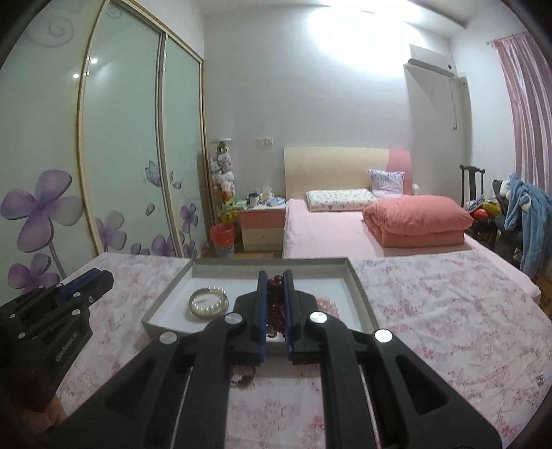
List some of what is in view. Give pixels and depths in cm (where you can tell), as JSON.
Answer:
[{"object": "tray", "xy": [172, 287], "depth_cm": 34.0}, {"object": "dark red bead necklace", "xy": [275, 304]}, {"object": "pearl bracelet", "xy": [208, 302]}]

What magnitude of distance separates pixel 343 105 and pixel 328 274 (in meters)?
2.203

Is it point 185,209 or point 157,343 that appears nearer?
point 157,343

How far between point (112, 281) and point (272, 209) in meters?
1.887

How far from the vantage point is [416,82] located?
1.741 m

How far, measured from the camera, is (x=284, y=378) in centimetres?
19.6

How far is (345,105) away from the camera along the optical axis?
1.965 m

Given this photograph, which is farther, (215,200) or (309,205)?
(215,200)

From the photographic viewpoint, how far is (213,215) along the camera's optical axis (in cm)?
239.0

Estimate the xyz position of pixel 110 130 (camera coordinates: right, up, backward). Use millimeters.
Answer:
(-943, 540, -846)

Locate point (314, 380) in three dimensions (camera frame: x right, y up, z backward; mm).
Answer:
(44, -176, -189)

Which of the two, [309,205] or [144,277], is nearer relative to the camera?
[144,277]

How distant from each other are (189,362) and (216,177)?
7.247ft

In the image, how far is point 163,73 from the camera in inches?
46.65

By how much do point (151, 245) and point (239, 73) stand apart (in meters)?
2.011

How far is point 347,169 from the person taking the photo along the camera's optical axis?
6.909 feet

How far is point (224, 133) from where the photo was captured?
2157 millimetres

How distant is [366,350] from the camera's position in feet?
0.209
